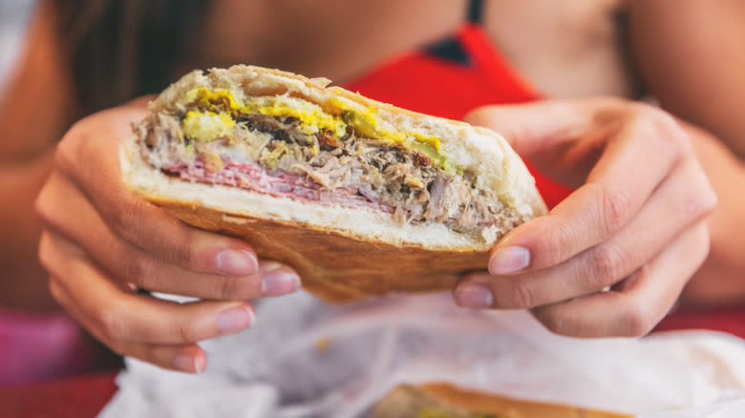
The sandwich seen at (330, 179) is at a depth of 8.9 inches.
The depth of the point at (414, 243) is 9.3 inches.
Measured in 3D, the distance from the sandwich seen at (330, 179) to the point at (523, 194) is 2.6 inches.
